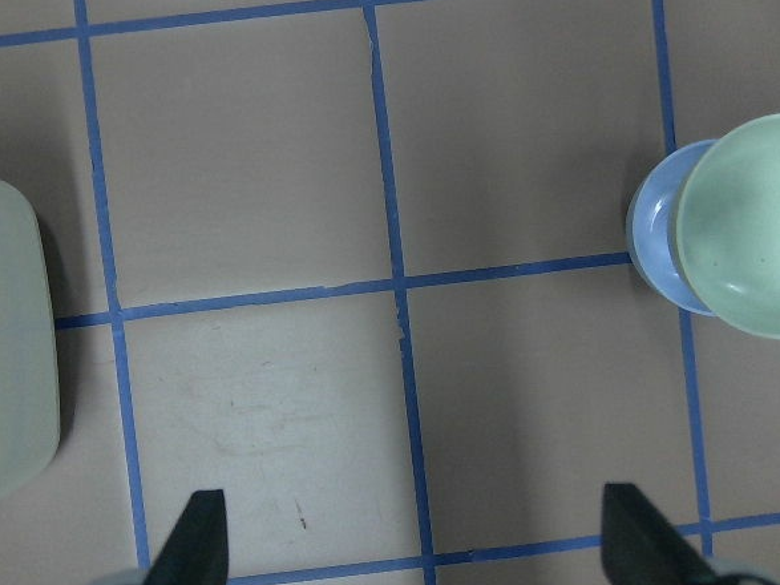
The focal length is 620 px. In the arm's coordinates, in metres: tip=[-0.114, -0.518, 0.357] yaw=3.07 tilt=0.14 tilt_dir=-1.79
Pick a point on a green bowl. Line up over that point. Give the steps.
Green bowl: pixel (726, 239)
Spot straight below the gripper: (373, 357)
Error right in the image ≈ 0.277 m
Error up in the image ≈ 0.089 m
Image right, in the arm's axes = (cos(yaw), sin(yaw)) = (cos(3.07), sin(3.07)) = (-0.997, 0.072)
Image up, in the arm's axes = (-sin(yaw), cos(yaw)) = (-0.072, -0.997)
Move = error right × image right + error up × image up = 0.277 × (-0.997, 0.072) + 0.089 × (-0.072, -0.997) = (-0.283, -0.069) m
Target = tip + move = (-0.114, -0.518) + (-0.283, -0.069) = (-0.397, -0.587) m
Length of the move = √((-0.283)² + (-0.069)²) = 0.291 m
Lined up before the move (within 0.02 m)? 0.291 ≥ 0.02, so no
